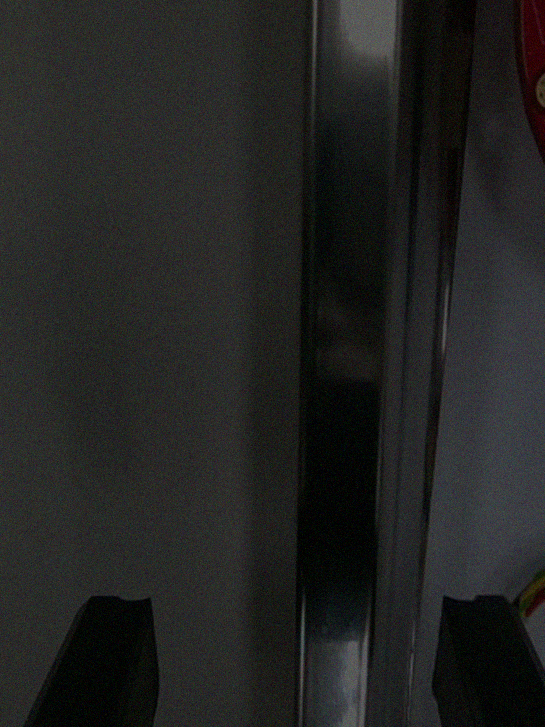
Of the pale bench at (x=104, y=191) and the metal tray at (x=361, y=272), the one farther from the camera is the pale bench.
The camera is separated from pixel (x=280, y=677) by 14.0 cm.
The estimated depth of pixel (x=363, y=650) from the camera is 9.8 cm.
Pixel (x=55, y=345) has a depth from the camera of 11.9 cm.
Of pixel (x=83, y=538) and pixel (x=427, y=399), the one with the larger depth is pixel (x=83, y=538).
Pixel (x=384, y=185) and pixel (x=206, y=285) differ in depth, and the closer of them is pixel (x=384, y=185).
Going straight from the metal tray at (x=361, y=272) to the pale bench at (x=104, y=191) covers 5.3 cm.
